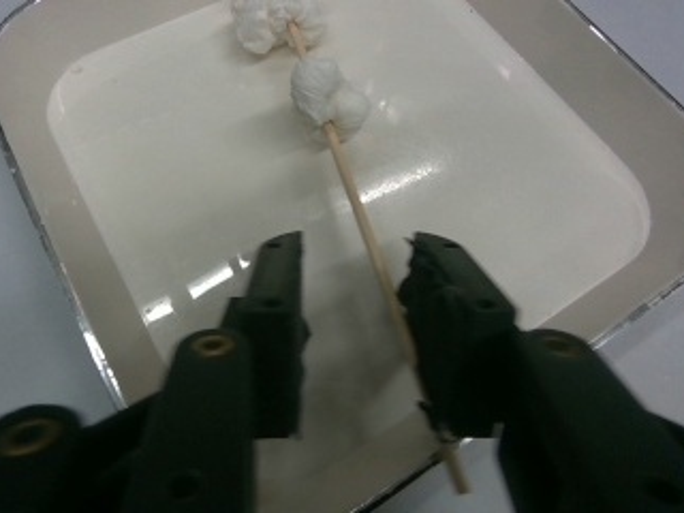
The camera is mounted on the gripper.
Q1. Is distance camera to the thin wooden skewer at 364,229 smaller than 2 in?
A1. No.

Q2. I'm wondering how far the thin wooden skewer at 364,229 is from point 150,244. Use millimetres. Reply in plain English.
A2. A straight line from point 150,244 to the thin wooden skewer at 364,229 would be 54 mm long.

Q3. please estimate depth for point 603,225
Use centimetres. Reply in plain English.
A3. Along the camera's viewing axis, point 603,225 is 12.9 cm out.

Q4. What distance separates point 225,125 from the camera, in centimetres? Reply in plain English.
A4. The camera sees point 225,125 at a depth of 13.0 cm.

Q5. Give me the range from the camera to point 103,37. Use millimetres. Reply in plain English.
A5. Seen from the camera, point 103,37 lies at a depth of 133 mm.

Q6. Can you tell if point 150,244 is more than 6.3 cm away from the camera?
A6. Yes.

